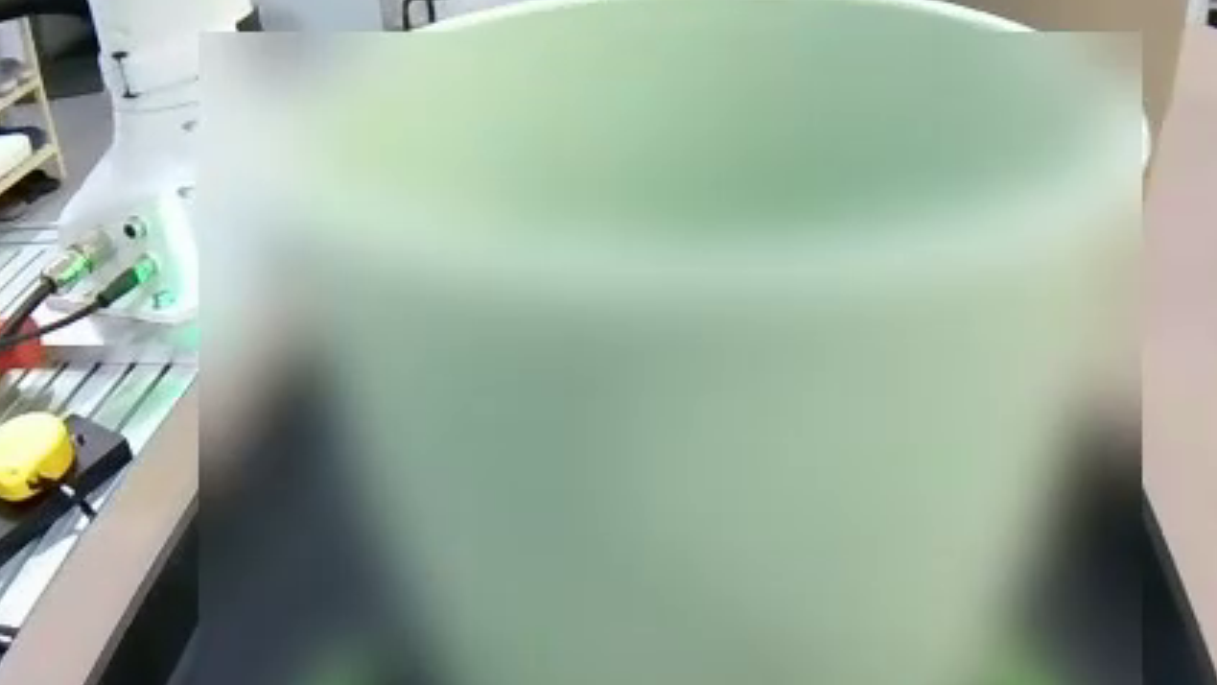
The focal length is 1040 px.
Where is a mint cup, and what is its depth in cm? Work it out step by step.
Position in the image: (723, 280)
Opposite edges: (361, 465), (1043, 527)
Apparent size = sqrt((1043 - 361)^2 + (527 - 465)^2) = 685 px
Real size ≈ 6.0 cm
Depth = focal length * real size / apparent size = 1040 * 6.0 / 685 = 9.1 cm
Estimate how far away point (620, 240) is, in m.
0.090
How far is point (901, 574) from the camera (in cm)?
8.6
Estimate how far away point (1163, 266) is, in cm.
40.2
